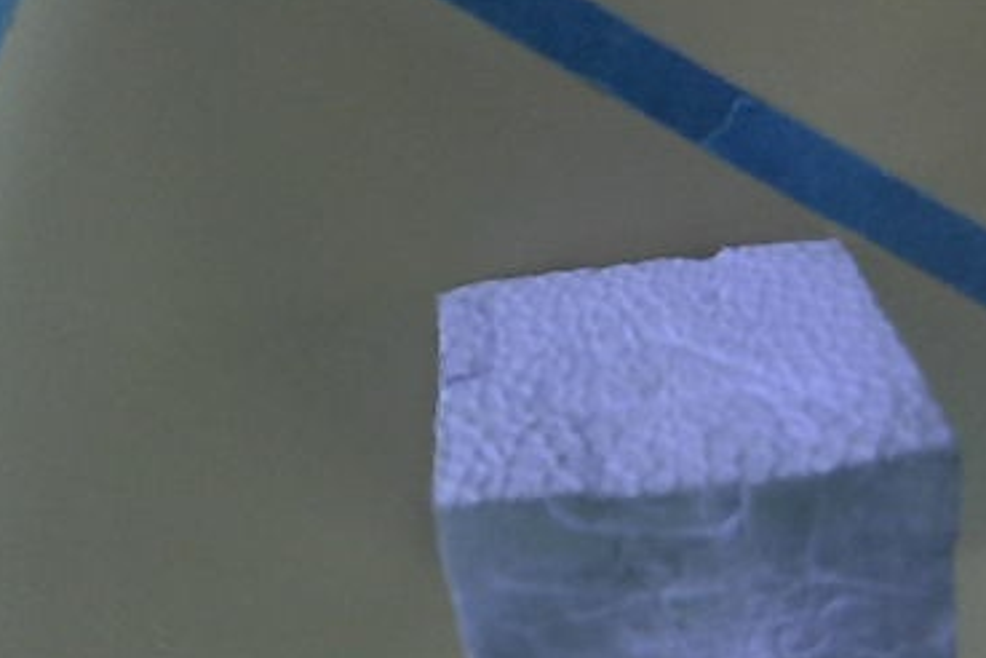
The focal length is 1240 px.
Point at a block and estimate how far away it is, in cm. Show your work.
Location: (698, 453)
Edge pixels: (453, 599), (952, 539)
Apparent size = √((952 − 453)² + (599 − 539)²) = 503 px
Real size ≈ 5.5 cm
Depth = focal length × real size / apparent size = 1240 × 5.5 / 503 = 13.6 cm
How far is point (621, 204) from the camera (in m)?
0.18
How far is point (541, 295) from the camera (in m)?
0.18
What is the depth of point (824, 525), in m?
0.13
